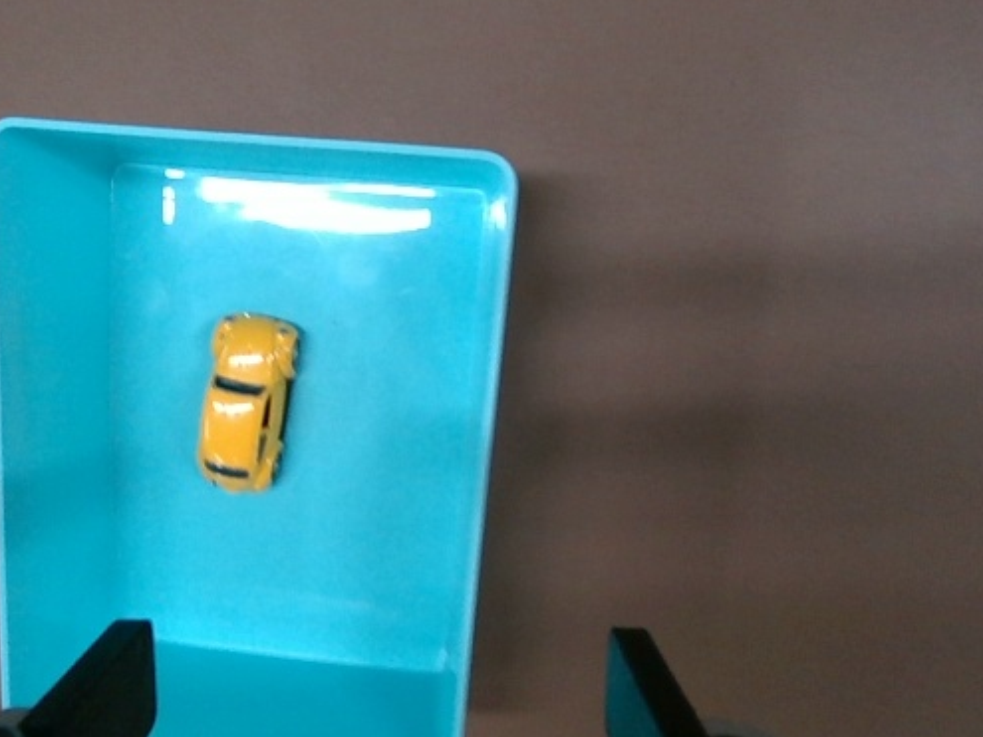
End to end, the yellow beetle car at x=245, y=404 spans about 10.3 centimetres.
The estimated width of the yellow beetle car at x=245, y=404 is 4.5 centimetres.
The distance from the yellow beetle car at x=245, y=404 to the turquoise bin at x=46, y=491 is 11.2 centimetres.
